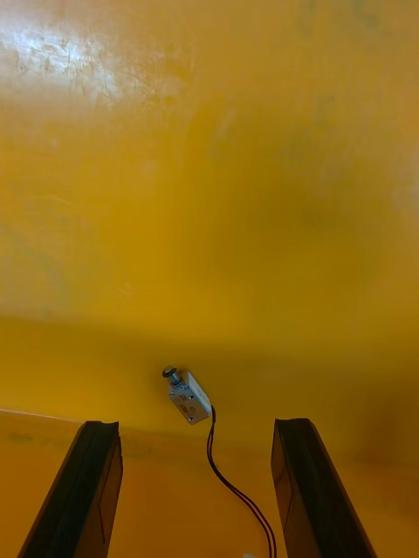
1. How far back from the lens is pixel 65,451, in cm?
14.9 centimetres.
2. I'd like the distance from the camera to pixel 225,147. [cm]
11.8 centimetres.
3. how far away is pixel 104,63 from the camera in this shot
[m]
0.107 metres.
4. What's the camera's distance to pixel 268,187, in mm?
124 millimetres.
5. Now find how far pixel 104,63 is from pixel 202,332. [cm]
10.4 centimetres.
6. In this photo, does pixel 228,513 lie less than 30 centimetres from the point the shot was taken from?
Yes.
